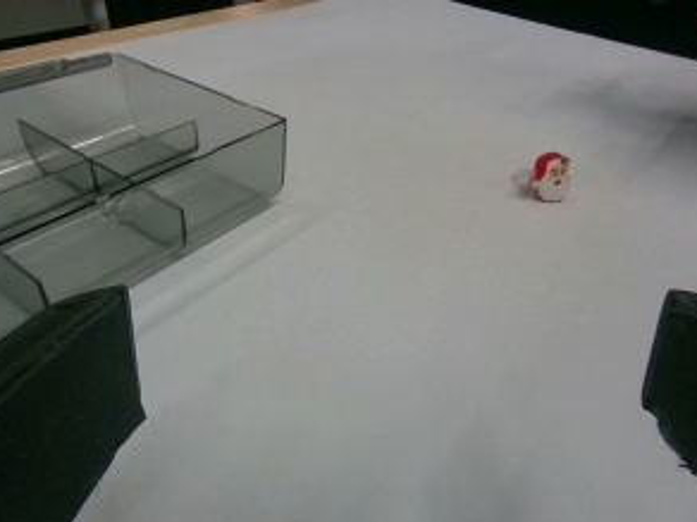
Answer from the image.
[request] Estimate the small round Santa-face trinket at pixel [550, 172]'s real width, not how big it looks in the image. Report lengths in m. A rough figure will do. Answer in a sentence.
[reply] A grasp on the small round Santa-face trinket at pixel [550, 172] requires a jaw opening of about 0.02 m.
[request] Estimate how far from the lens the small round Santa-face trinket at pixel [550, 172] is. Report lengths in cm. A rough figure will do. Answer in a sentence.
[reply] The estimated depth of the small round Santa-face trinket at pixel [550, 172] from the camera is 28 cm.
